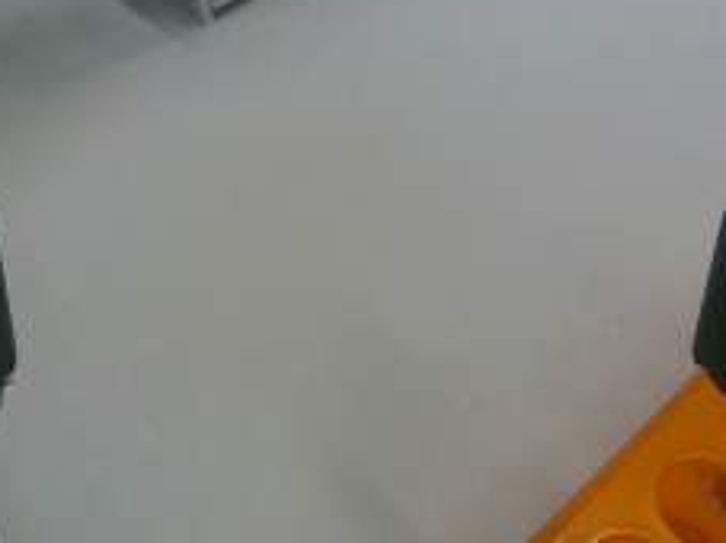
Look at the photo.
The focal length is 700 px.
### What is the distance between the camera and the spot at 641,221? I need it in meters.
I'd say 0.248 meters.

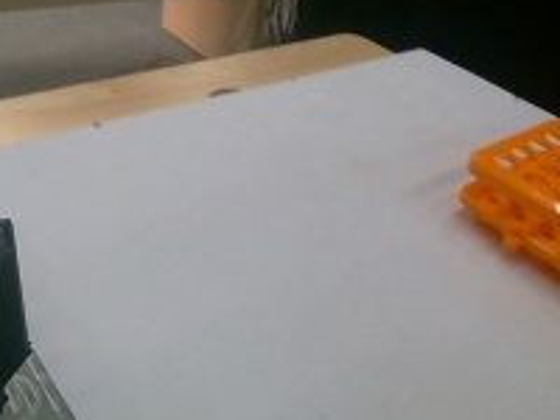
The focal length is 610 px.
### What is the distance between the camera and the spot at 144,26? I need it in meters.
I'd say 2.398 meters.

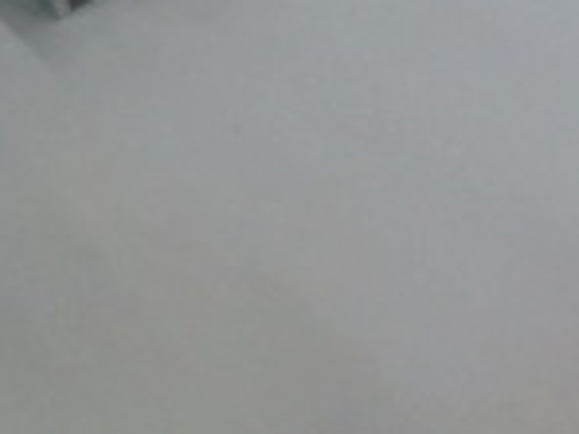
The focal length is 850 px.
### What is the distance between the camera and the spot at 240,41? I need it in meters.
I'd say 0.347 meters.

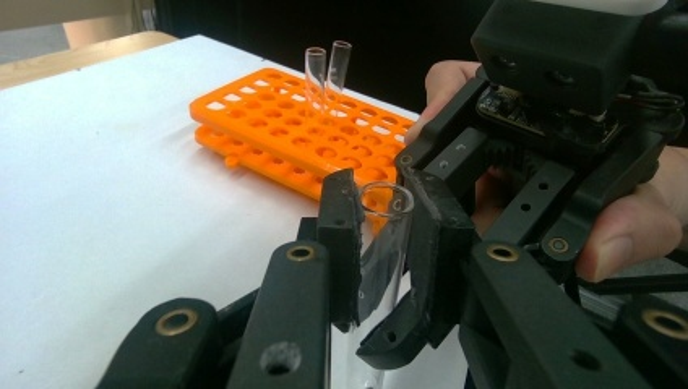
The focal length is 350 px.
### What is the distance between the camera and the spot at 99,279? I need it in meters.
I'd say 0.219 meters.

